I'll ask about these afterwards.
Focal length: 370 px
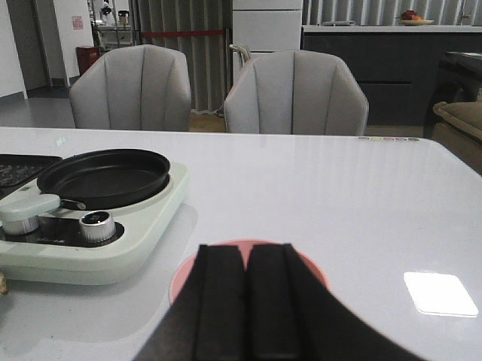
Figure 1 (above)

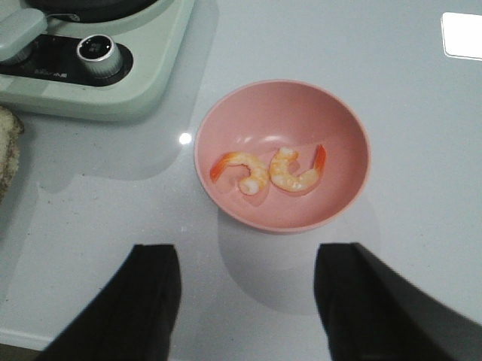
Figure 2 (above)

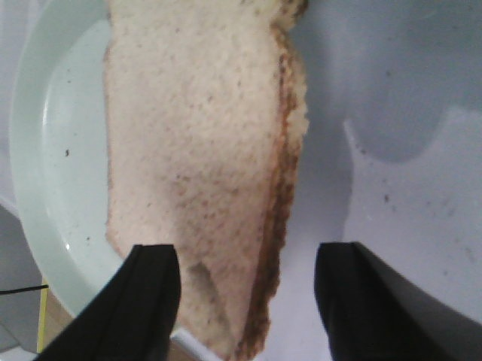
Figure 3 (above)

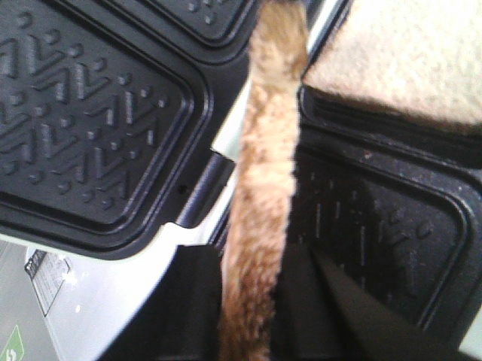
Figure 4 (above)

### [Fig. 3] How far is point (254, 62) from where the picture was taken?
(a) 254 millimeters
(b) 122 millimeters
b

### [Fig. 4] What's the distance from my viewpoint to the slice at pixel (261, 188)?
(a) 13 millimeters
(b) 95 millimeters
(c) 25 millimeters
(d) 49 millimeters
b

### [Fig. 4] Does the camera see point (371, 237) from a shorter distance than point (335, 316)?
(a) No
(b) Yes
a

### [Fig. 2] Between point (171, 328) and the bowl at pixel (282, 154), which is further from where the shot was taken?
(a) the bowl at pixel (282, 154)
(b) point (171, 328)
a

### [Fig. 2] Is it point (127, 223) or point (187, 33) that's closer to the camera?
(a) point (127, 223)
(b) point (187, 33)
a

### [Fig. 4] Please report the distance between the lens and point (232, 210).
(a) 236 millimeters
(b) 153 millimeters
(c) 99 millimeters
c

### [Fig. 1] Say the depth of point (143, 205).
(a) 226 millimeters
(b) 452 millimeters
b

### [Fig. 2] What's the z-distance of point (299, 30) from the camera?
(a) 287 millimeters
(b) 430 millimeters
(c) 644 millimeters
b

